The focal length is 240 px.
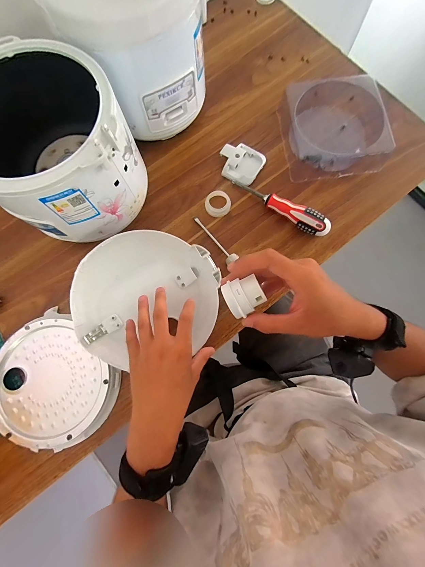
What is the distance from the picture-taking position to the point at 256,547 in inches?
7.51

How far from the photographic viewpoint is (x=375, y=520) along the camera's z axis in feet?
0.584

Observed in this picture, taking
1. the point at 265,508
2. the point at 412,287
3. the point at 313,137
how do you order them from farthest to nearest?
the point at 412,287
the point at 313,137
the point at 265,508

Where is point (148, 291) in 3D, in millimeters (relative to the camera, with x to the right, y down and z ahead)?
(-100, 12, 381)

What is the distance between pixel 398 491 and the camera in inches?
7.57

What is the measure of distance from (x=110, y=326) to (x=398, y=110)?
0.669 metres

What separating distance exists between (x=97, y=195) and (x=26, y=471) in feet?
1.407

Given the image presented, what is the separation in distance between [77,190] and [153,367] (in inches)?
8.88

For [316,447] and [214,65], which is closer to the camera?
[316,447]

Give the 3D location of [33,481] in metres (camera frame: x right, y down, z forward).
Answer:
(-0.274, 0.303, 0.371)

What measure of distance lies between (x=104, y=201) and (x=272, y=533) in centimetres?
39.4

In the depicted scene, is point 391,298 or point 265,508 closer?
point 265,508

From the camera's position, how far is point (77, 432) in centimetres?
35.8

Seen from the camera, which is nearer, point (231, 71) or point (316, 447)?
point (316, 447)

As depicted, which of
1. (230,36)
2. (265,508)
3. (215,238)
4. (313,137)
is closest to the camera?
(265,508)

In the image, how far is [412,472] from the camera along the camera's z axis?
0.660 ft

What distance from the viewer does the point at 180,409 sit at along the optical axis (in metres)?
0.273

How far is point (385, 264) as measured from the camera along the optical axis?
4.387 ft

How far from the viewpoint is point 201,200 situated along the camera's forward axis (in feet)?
1.460

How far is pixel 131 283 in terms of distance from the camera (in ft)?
1.214

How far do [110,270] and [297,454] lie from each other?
1.100 feet

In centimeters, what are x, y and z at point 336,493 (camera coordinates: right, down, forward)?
(10.9, 18.3, 21.1)

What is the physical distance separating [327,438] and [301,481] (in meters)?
0.058
